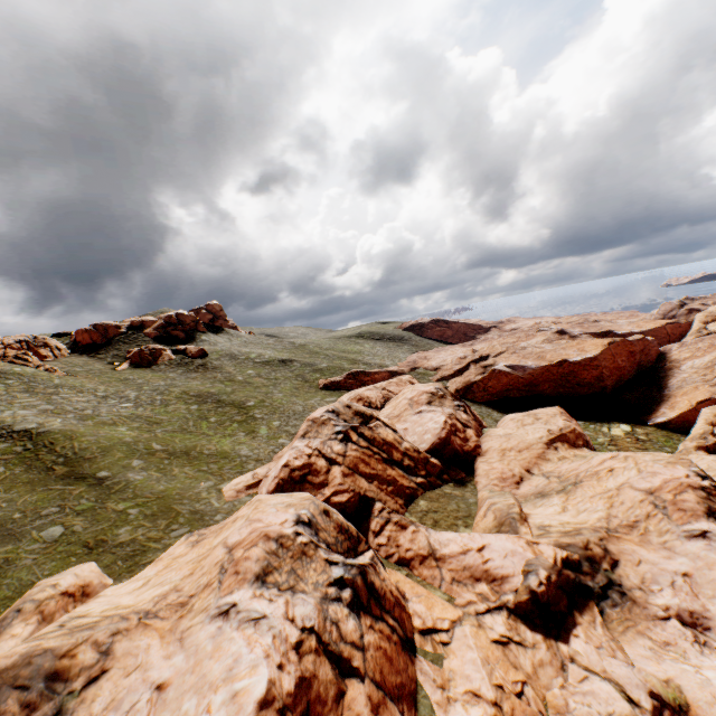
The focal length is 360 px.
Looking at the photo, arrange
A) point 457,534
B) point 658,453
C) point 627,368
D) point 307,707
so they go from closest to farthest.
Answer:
point 307,707 < point 457,534 < point 658,453 < point 627,368

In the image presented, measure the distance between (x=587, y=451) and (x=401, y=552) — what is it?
2539 centimetres

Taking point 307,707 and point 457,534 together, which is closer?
point 307,707

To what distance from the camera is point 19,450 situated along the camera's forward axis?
103 feet

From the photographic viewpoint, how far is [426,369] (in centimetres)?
7206

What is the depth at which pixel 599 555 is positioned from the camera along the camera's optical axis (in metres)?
23.0

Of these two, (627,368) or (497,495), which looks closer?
(497,495)

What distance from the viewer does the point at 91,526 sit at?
24953 millimetres

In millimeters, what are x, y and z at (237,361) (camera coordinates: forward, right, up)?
(66875, -22466, -731)

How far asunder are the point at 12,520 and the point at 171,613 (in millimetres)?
16909

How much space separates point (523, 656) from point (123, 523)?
2644 cm

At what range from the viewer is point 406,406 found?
149 feet

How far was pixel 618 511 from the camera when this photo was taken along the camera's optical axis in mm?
25891

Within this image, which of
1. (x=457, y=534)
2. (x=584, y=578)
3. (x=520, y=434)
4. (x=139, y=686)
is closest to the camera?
(x=139, y=686)

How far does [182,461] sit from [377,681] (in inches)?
1045

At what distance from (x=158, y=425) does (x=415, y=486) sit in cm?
2954

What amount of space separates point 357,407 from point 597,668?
25221 millimetres

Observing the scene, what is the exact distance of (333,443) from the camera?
31.1 meters

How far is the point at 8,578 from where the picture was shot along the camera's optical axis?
67.8 feet

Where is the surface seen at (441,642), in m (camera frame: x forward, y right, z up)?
(19.11, 4.45, -15.20)

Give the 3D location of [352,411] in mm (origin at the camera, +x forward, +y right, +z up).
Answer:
(36750, -517, -5455)

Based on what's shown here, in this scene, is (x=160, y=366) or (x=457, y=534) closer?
(x=457, y=534)

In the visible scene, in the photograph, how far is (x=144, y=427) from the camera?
39.7 m
